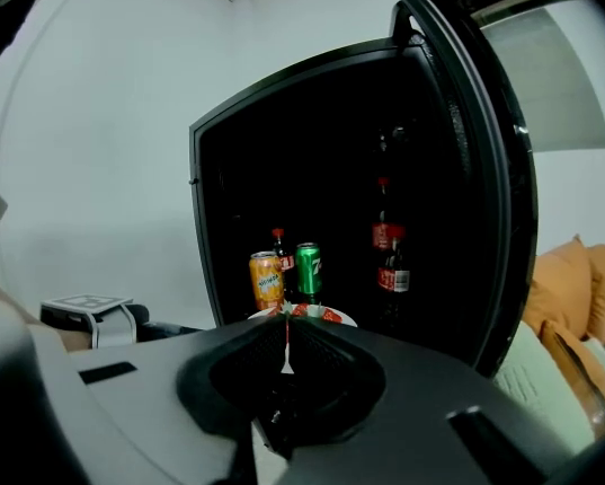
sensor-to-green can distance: 36.5 cm.
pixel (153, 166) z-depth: 41.4 cm.
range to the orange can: 30.3 cm.
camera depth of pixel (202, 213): 24.6 cm.
